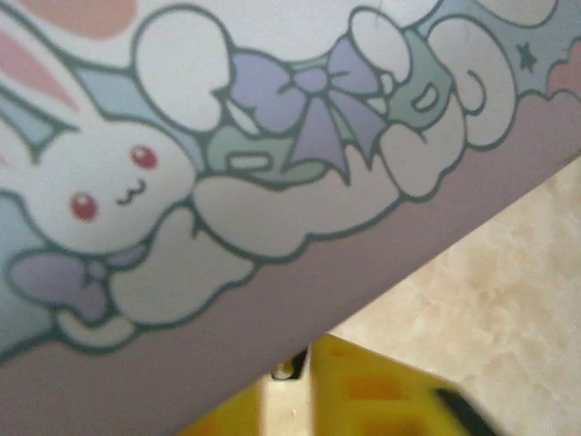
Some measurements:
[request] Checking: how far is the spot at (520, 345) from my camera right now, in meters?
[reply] It's 0.188 meters away.
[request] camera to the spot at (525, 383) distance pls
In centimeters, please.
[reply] Looks like 18.9 centimeters.
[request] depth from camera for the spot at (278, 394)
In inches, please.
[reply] Roughly 4.7 inches from the viewpoint.
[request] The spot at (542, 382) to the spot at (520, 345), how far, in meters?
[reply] That's roughly 0.030 meters.
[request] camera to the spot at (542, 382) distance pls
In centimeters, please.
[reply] Roughly 19.7 centimeters.
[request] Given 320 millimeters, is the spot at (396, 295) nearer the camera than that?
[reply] yes
